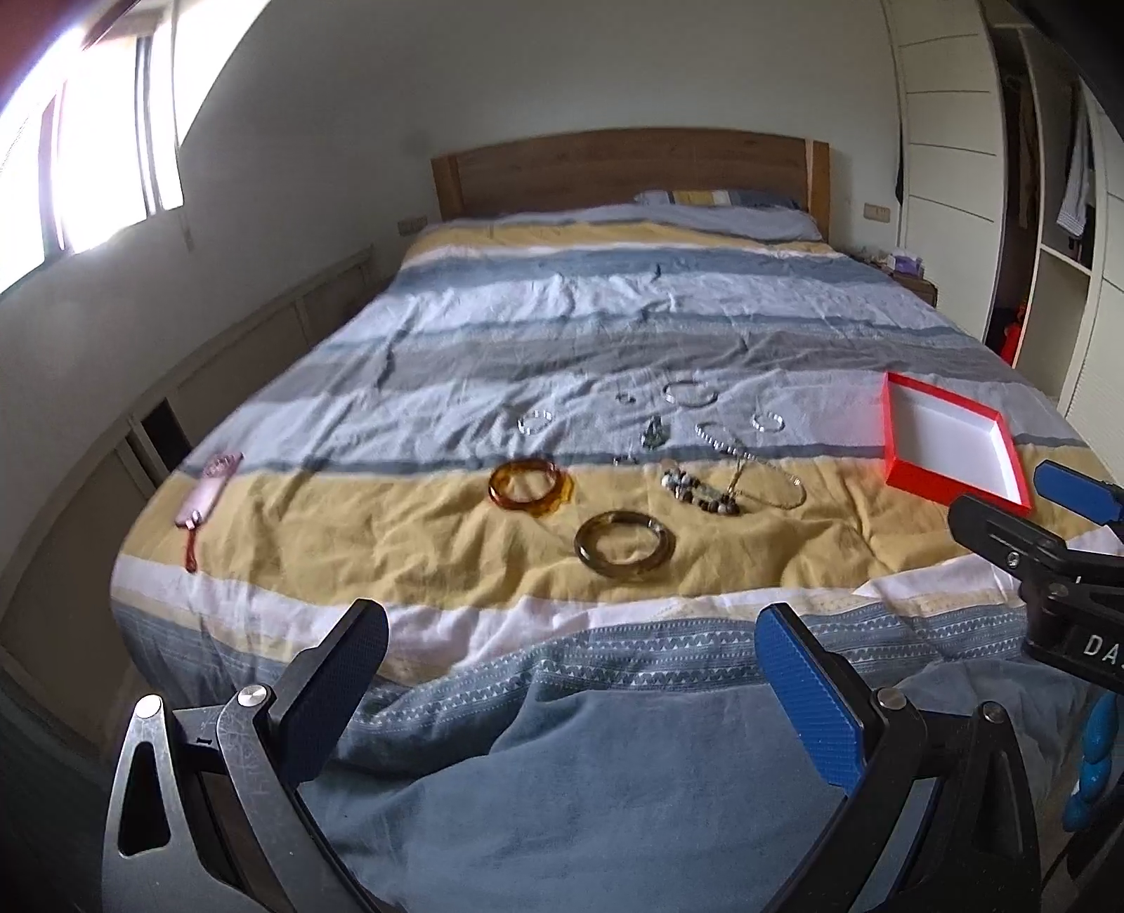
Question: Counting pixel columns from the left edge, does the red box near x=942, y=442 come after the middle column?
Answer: Yes

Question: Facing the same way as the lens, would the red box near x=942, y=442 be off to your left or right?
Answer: Right

